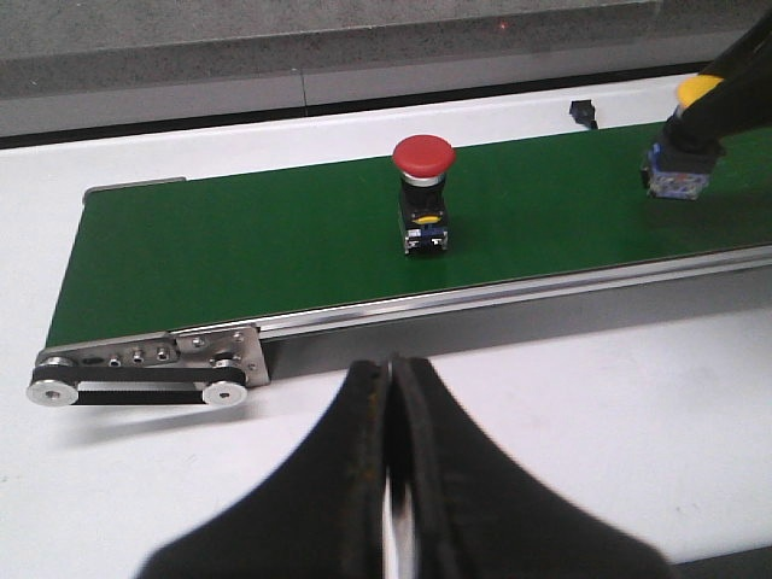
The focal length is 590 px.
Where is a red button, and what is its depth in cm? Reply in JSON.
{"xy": [422, 156], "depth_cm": 35.2}
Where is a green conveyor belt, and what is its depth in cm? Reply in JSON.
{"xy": [170, 256], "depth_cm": 41.2}
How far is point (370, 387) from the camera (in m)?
0.104
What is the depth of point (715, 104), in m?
0.320
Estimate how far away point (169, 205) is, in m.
0.448
